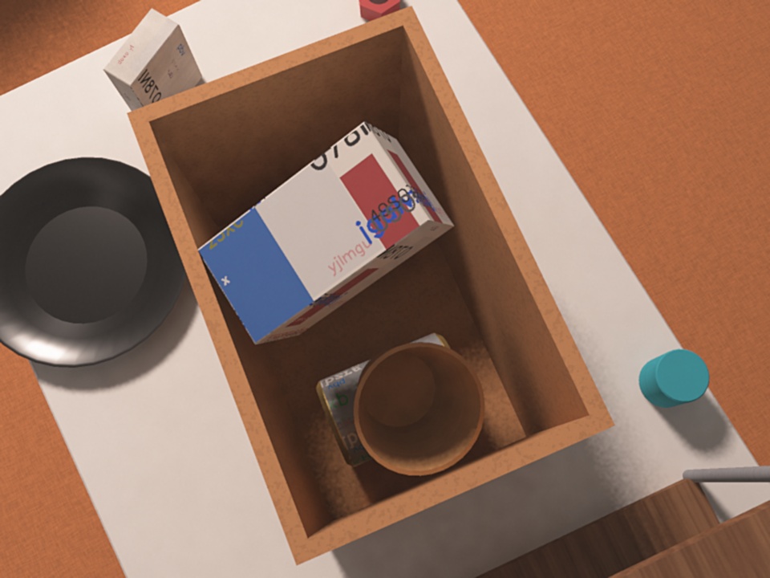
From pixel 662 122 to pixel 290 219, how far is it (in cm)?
140.7

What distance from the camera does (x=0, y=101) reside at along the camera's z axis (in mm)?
756

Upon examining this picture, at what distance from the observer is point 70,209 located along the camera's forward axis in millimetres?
726

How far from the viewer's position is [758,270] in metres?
1.610

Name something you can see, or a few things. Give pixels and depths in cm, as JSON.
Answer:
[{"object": "cup", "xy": [418, 408], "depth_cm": 61.0}]

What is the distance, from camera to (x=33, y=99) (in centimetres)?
75.7

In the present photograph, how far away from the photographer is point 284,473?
0.468 meters

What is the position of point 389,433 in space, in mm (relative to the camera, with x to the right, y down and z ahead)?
(3, 107, 591)

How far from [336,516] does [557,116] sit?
48.59 inches

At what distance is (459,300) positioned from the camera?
0.707m

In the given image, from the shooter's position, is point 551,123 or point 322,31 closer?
point 322,31

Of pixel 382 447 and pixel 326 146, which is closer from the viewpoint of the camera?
pixel 382 447

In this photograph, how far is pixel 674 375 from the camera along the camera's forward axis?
2.124 ft

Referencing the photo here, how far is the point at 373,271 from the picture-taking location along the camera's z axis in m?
0.494

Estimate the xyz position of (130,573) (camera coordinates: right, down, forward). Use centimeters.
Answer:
(-20.9, 23.4, 65.6)

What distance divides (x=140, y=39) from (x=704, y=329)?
127.1 centimetres

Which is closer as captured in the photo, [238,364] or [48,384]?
[238,364]

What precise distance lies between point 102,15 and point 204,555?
1.440m
